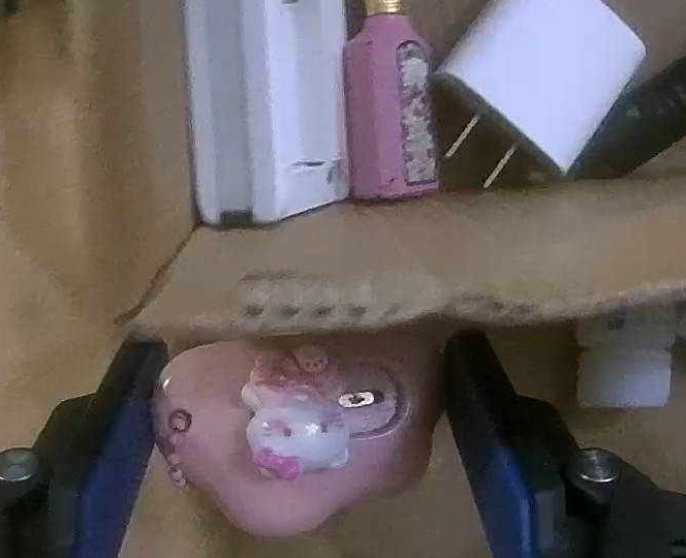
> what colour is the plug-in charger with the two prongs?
white
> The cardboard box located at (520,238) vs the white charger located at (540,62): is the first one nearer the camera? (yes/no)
Yes
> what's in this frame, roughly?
A gripper has its jaws on either side of a glossy case with a cartoon cat on it, next to a cardboard edge with a small bottle, a plug-in charger and other items behind it.
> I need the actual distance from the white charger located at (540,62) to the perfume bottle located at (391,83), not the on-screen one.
About 3.7 centimetres
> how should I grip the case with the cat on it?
Close the jaws gently on its smooth sides and avoid pressing on the raised decorations.
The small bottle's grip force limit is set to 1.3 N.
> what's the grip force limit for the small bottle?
The small bottle's grip force limit is 1.3 N.
